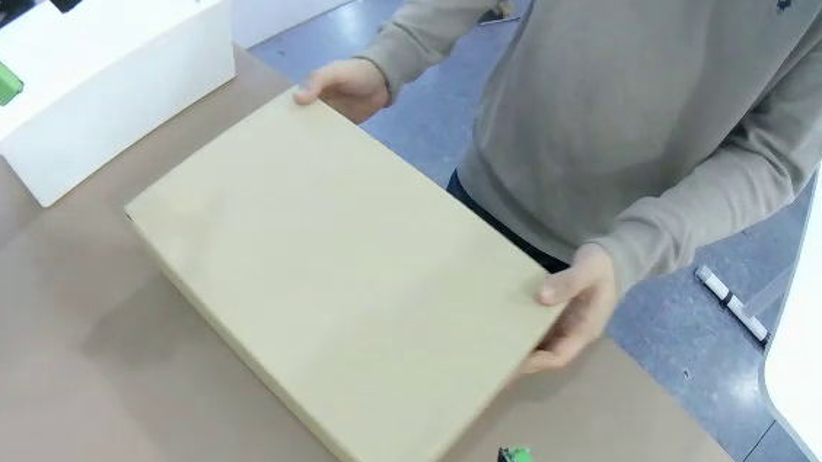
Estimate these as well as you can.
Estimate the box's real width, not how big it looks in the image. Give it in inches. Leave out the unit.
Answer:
8.9
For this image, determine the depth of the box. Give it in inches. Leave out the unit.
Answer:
16.6
